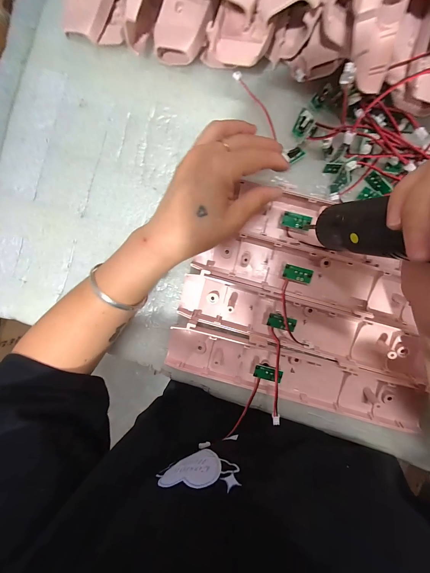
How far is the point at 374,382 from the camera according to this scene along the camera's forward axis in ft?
0.906

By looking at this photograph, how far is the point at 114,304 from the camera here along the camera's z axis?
0.219 m

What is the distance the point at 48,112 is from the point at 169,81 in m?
0.150

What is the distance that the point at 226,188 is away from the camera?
0.631 ft

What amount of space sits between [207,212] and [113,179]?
0.167 metres

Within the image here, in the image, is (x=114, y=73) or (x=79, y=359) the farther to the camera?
(x=114, y=73)

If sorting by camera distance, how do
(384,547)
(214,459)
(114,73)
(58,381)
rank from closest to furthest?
(214,459) → (58,381) → (384,547) → (114,73)

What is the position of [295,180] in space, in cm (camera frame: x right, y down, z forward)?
(8.9, -11.7, 28.1)

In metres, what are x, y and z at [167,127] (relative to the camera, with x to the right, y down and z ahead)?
(-0.055, -0.184, 0.293)

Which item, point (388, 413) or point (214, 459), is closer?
point (214, 459)

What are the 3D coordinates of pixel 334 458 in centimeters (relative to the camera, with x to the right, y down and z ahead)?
(14.6, 21.0, 31.0)

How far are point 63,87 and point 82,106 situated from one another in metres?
0.031

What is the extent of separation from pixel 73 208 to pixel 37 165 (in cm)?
6.7

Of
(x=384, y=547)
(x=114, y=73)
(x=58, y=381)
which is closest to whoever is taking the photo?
(x=58, y=381)

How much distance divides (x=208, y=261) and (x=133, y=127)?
18.0cm

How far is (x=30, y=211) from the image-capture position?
0.307m

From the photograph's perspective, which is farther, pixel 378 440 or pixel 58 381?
pixel 378 440

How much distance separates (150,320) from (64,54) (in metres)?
0.325

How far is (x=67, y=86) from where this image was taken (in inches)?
11.81

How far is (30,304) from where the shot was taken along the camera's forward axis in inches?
12.14

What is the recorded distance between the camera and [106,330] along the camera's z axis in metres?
0.229

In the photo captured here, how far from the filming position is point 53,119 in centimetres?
30.4

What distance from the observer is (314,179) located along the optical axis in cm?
27.9
